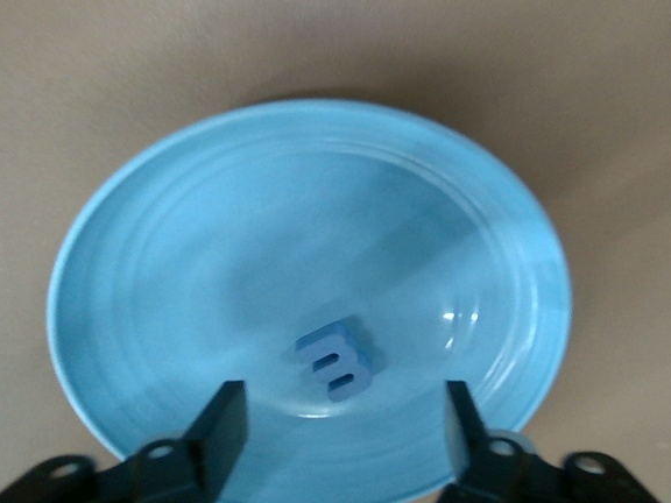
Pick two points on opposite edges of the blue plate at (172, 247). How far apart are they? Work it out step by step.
True span ≈ 18.8 cm
Edge pixels: (48, 301), (570, 301)
Span in the image = 570 - 48 = 522 px
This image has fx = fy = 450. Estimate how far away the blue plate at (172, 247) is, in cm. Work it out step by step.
Distance = focal length × true span / span in the image = 450 × 18.8 / 522 = 16.2 cm
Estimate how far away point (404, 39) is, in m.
0.154
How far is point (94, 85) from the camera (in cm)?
15.0
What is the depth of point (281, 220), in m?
0.173
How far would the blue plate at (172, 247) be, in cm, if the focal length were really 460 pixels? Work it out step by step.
Distance = focal length × true span / span in the image = 460 × 18.8 / 522 = 16.6 cm
